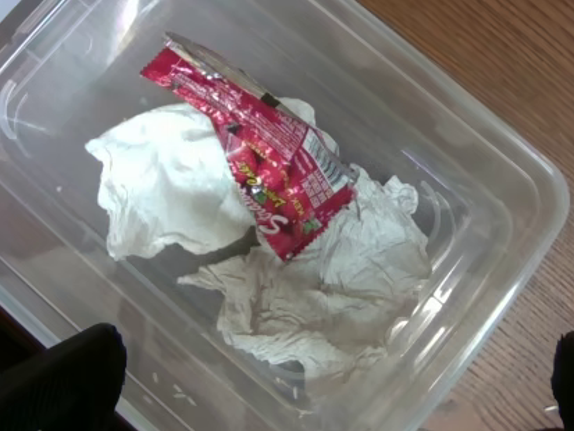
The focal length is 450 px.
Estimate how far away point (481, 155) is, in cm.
27.2
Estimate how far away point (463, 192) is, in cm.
28.2
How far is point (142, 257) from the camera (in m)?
0.282
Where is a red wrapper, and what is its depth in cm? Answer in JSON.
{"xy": [291, 175], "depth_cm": 24.9}
